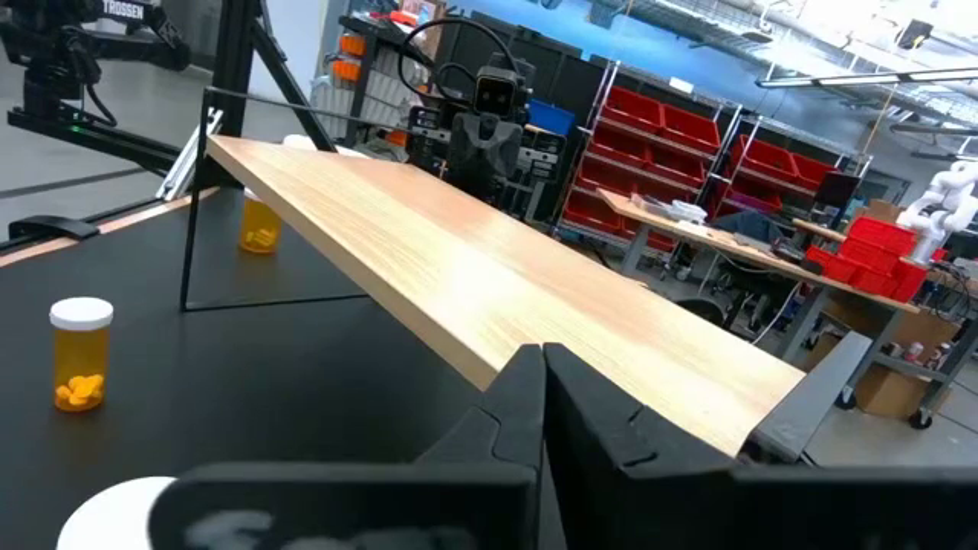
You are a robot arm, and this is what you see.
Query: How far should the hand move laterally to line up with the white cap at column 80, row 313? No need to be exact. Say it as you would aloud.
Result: twenty-three centimetres to the left
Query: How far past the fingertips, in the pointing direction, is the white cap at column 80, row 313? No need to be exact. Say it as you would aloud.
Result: fifteen centimetres
